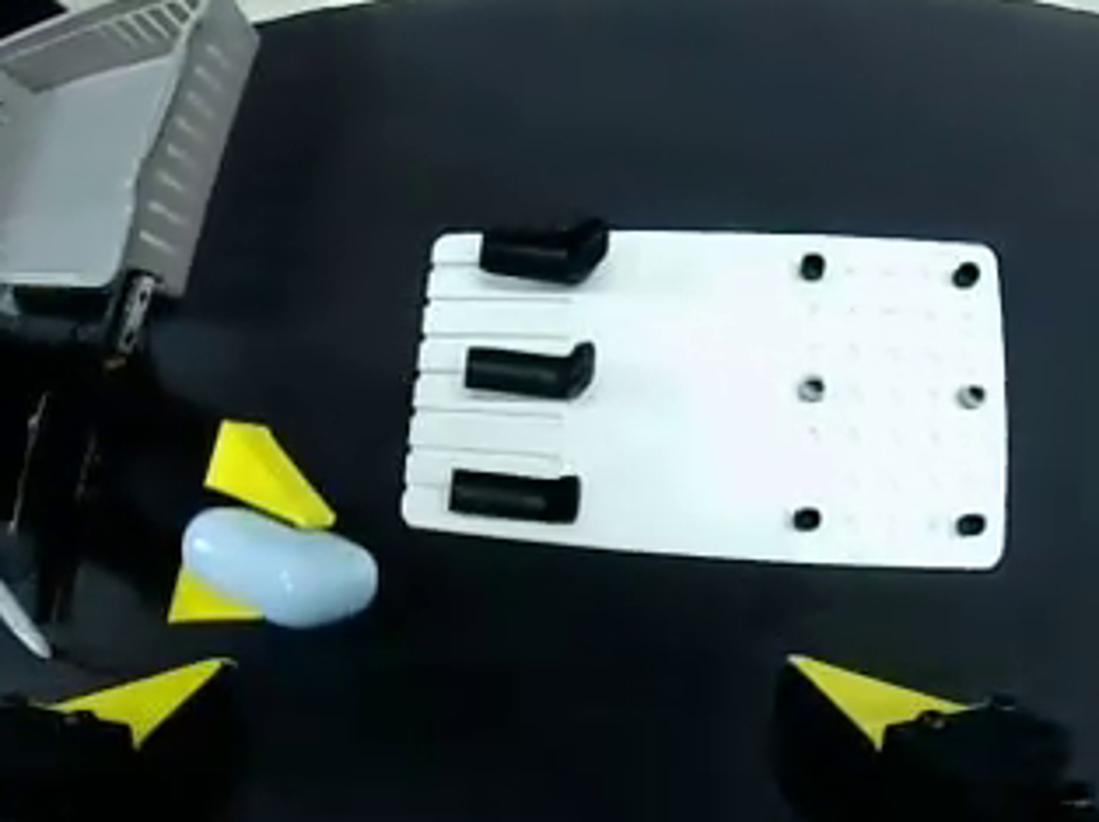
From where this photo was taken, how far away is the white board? 33.4 centimetres
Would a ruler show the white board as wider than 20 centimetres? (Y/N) N
